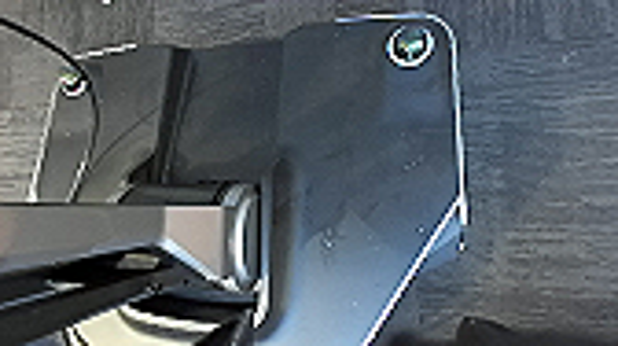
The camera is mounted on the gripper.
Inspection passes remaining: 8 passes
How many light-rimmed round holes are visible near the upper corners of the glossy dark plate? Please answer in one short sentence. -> There are two light-rimmed round holes.
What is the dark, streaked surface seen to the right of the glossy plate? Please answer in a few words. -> A dark floor
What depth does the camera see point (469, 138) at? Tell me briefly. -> Somewhere near 633 millimetres.
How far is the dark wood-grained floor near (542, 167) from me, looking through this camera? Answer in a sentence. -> It's 598 millimetres away.
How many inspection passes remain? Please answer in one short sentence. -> There are 8 inspection passes remaining.
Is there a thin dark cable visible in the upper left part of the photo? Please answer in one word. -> Yes
